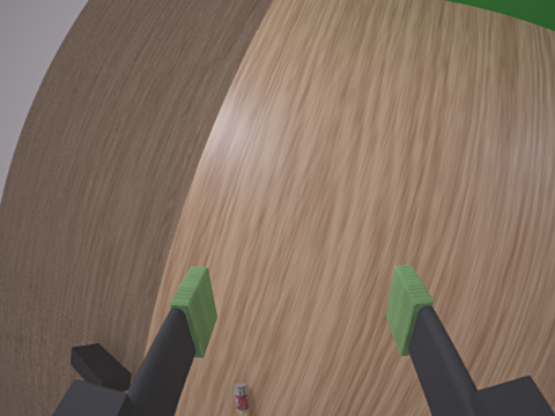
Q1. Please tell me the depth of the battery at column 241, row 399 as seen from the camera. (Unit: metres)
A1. 0.290 m

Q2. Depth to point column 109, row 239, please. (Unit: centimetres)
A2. 175.6 cm

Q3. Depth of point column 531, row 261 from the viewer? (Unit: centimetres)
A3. 21.5 cm

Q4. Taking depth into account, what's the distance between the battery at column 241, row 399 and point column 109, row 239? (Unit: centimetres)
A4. 180.5 cm

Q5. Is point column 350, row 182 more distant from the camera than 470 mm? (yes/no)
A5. no

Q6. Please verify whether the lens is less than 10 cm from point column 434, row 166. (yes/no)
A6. no

